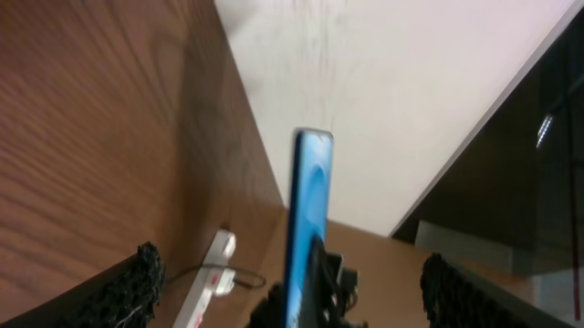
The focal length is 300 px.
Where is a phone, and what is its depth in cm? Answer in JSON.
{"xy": [313, 140], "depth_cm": 21.1}
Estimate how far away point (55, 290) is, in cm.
26.4
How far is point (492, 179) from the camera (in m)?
0.77
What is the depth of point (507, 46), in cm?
28.8
